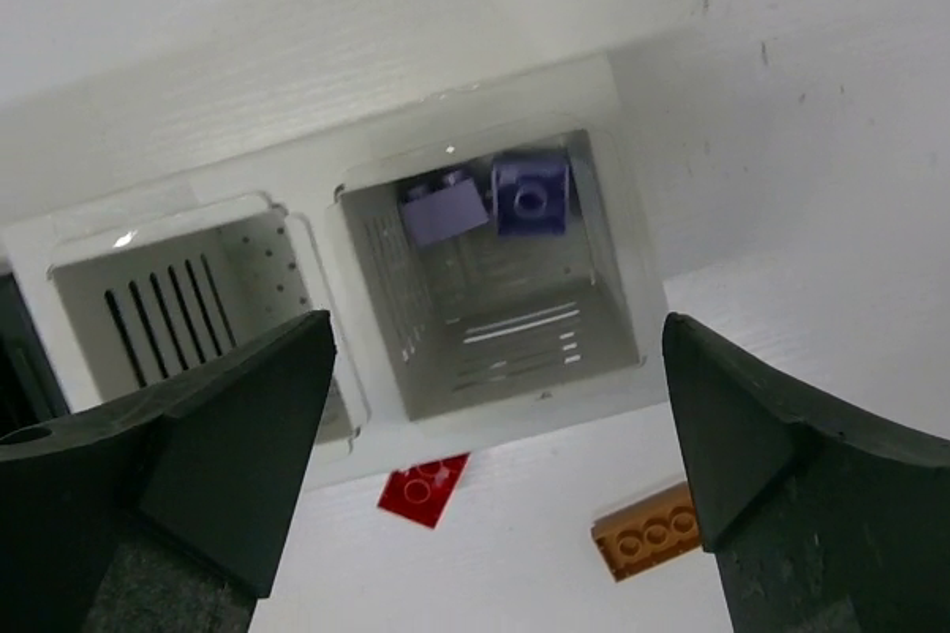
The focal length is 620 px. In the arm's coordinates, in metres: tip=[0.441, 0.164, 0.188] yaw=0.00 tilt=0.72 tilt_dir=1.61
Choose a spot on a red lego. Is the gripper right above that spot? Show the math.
Red lego: pixel (416, 494)
Spot straight below the gripper: (520, 241)
Error right in the image ≈ -0.051 m
Error up in the image ≈ -0.127 m
Image right, in the arm's axes = (cos(yaw), sin(yaw)) = (cos(0.00), sin(0.00)) = (1.000, 0.000)
Image up, in the arm's axes = (-sin(yaw), cos(yaw)) = (0.000, 1.000)
Move = error right * image right + error up * image up = -0.051 * (1.000, 0.000) + (-0.127) * (0.000, 1.000) = (-0.051, -0.127) m
New position = tip + move = (0.441, 0.164) + (-0.051, -0.127) = (0.390, 0.037) m
Distance to move = sqrt((-0.051)^2 + (-0.127)^2) = 0.137 m
Lined up (within 0.02 m)? 0.137 >= 0.02, so no
